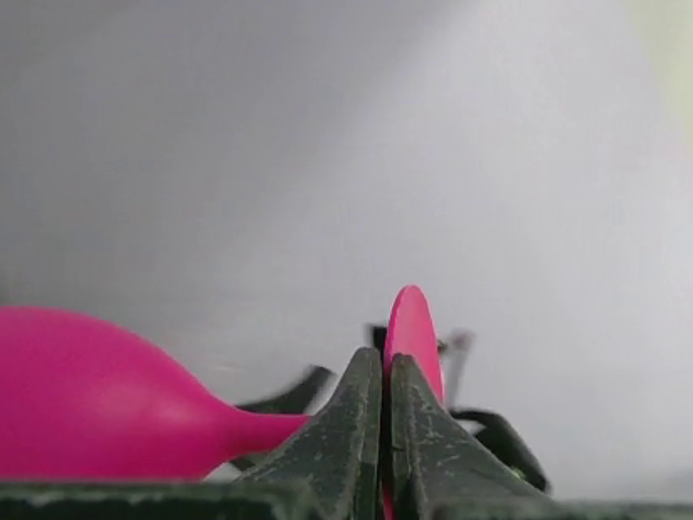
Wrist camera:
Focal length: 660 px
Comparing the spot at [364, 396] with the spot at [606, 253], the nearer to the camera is the spot at [364, 396].
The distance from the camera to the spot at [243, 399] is 870 millimeters.
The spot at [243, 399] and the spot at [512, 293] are 378 millimeters apart.
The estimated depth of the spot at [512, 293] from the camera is 845 millimeters.
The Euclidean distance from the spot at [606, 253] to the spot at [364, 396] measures 798 millimeters.
